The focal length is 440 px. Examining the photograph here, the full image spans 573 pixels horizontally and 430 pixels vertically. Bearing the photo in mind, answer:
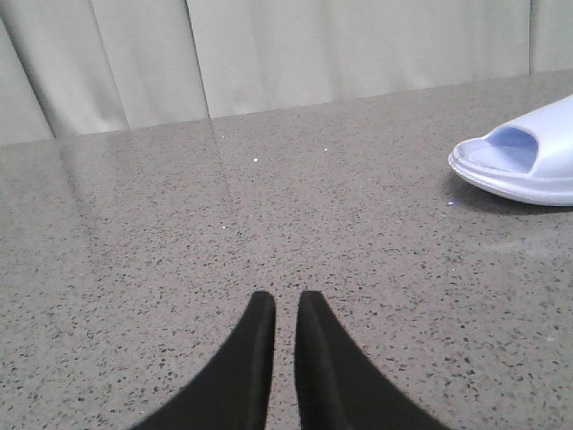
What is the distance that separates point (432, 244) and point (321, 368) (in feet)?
0.693

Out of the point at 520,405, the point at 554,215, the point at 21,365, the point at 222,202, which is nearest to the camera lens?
the point at 520,405

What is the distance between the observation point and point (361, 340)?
210 millimetres

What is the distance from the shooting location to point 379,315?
224 millimetres

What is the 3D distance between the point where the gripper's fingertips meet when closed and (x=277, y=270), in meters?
0.156

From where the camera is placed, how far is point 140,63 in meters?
0.594

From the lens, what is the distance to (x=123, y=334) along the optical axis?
9.43 inches

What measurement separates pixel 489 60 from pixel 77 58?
544 mm

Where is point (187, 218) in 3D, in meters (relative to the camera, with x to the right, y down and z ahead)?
(-0.080, 0.017, 0.355)

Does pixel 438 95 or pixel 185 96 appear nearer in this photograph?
pixel 438 95

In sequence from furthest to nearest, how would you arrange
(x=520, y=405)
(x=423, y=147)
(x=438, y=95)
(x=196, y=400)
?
(x=438, y=95)
(x=423, y=147)
(x=520, y=405)
(x=196, y=400)

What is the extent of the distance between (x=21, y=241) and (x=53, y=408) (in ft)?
0.661

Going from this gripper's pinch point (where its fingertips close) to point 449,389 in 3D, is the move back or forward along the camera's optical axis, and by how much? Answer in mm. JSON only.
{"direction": "forward", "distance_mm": 65}

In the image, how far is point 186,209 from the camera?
14.62 inches

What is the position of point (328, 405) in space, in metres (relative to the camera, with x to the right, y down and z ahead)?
(0.006, 0.031, 0.067)

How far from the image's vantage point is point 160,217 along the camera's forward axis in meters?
0.364

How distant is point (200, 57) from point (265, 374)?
22.32 inches

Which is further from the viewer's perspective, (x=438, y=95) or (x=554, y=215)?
(x=438, y=95)

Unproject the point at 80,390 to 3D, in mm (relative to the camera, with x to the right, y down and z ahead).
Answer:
(-97, 90, 209)

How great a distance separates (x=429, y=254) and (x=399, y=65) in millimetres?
396

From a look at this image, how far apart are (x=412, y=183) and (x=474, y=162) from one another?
5.3cm

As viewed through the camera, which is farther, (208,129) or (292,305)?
(208,129)

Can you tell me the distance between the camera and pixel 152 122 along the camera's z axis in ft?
2.073

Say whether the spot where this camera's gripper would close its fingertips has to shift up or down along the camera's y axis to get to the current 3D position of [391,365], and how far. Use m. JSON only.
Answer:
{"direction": "down", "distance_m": 0.041}

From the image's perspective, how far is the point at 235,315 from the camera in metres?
0.240

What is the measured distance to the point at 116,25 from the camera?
573 mm

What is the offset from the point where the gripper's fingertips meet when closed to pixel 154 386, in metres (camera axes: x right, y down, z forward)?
(-0.060, 0.054, 0.088)
